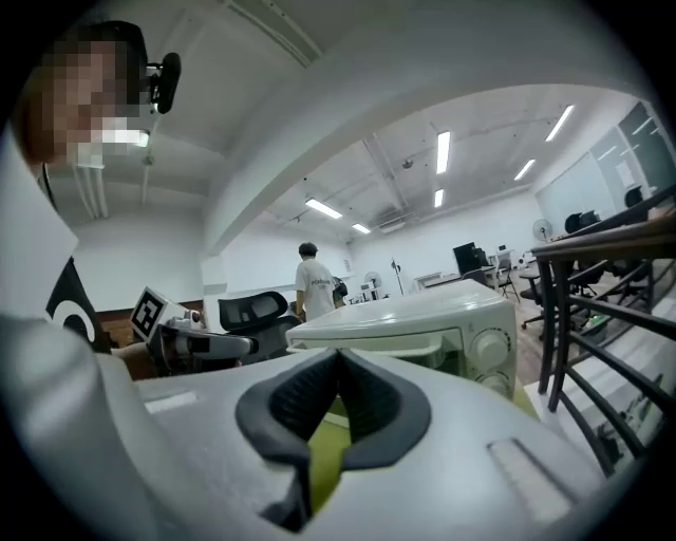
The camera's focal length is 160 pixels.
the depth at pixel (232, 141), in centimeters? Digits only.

164.6

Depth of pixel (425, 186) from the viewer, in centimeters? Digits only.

402.5

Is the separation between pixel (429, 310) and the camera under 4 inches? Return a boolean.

False

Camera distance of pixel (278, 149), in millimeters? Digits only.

1197

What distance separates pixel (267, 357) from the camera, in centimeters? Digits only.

64.7

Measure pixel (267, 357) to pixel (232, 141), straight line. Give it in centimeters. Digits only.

272.2

